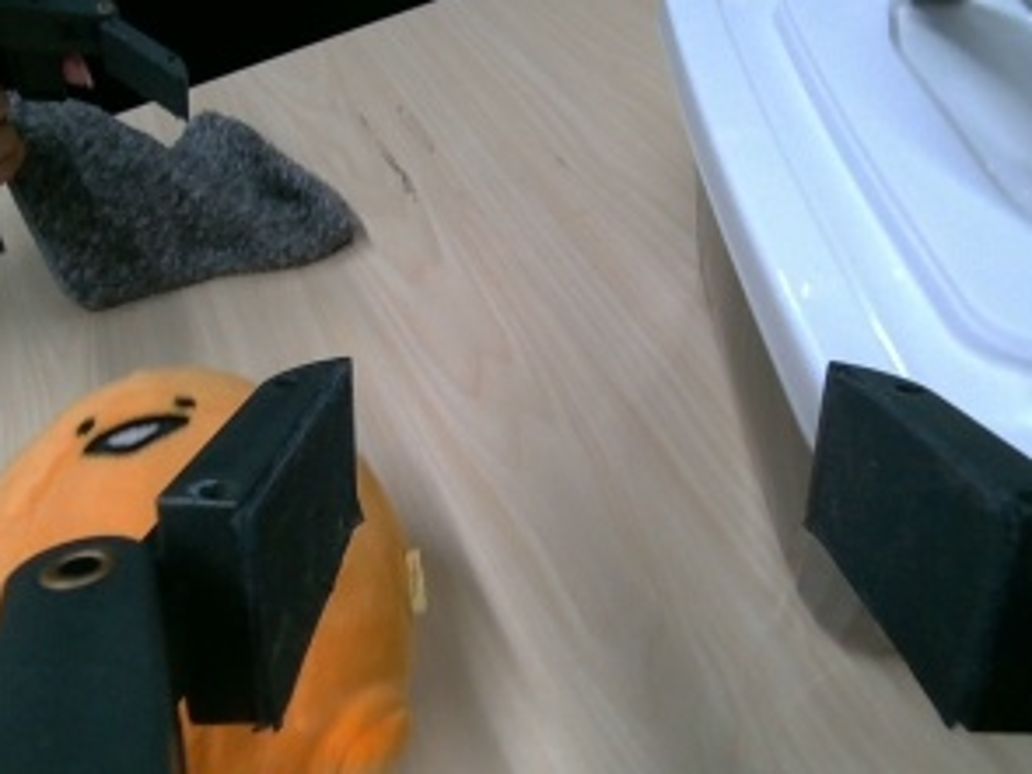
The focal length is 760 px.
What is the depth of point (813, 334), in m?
0.164
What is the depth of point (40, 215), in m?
0.365
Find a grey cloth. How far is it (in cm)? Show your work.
Position in the image: (152, 218)
Endpoints: (19, 204), (348, 204)
Size in the image = 348 − 19 = 329 px
True size ≈ 15.5 cm
Distance = focal length × true size / size in the image = 760 × 15.5 / 329 = 35.8 cm
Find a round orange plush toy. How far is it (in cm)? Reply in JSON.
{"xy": [75, 492], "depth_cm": 19.0}
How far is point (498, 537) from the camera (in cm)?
28.4
